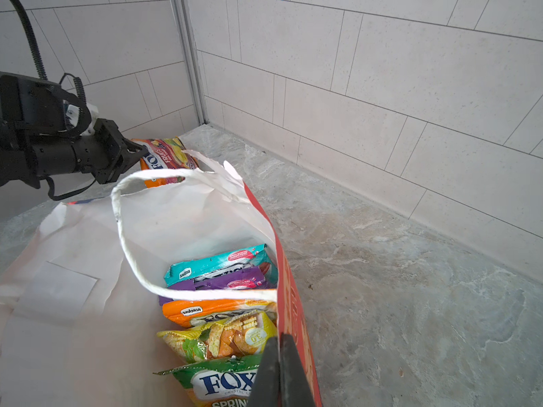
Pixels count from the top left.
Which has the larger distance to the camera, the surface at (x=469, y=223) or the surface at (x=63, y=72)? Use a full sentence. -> Depth comparison of the surface at (x=469, y=223) and the surface at (x=63, y=72): the farther is the surface at (x=63, y=72).
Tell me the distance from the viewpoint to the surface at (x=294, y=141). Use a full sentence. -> Looking through the camera, the surface at (x=294, y=141) is about 666 millimeters away.
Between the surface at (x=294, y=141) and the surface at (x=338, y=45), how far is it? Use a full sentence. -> The 3D distance between the surface at (x=338, y=45) and the surface at (x=294, y=141) comes to 243 millimeters.
